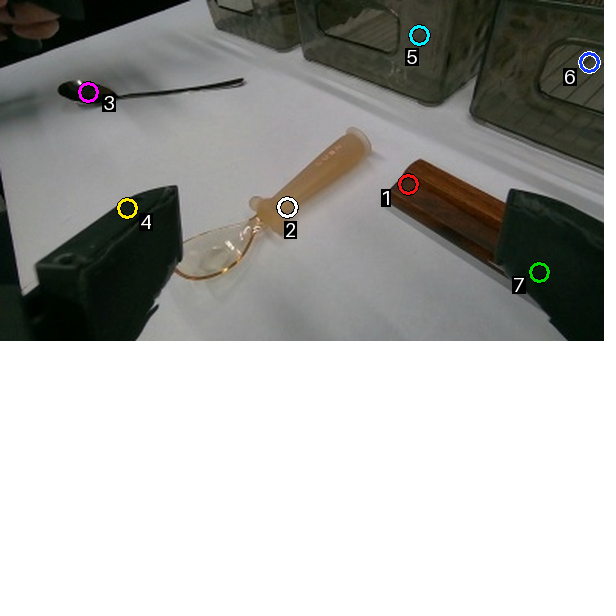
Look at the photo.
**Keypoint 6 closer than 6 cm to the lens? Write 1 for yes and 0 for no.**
0

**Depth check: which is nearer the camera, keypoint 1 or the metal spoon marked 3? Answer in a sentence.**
It's keypoint 1.

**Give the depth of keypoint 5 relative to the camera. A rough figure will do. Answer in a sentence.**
That's 21 cm.

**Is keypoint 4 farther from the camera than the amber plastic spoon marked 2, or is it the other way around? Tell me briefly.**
Probably the amber plastic spoon marked 2.

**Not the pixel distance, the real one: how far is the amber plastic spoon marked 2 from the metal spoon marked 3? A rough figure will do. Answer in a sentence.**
The distance is about 26 cm.

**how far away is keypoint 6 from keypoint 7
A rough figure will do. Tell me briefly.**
Just about 13 cm.

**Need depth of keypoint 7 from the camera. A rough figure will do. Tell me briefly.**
7 cm, roughly.

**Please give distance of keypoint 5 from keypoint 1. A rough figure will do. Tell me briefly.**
Close to 10 cm.

